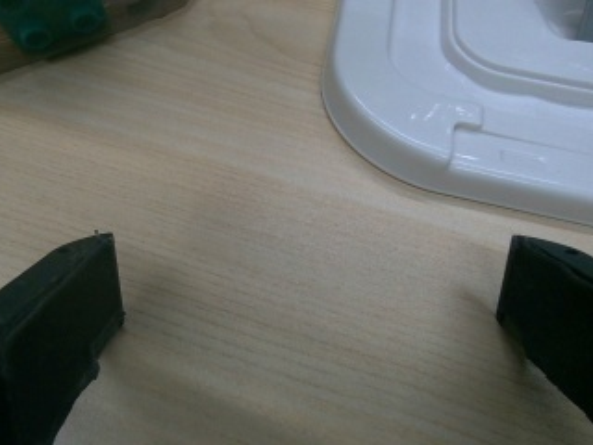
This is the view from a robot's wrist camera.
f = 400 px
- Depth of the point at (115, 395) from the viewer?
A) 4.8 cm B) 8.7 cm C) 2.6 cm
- B
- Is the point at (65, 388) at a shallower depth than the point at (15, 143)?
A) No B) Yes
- B
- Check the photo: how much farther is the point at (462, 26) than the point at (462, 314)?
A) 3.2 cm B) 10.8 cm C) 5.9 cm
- A
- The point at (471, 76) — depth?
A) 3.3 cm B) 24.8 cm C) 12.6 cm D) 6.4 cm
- C
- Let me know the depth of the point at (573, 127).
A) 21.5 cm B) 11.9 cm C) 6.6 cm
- B
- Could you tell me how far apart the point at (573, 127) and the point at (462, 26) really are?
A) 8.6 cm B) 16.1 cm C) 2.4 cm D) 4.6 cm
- D
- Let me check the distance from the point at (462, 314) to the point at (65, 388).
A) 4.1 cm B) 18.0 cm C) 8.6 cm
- C
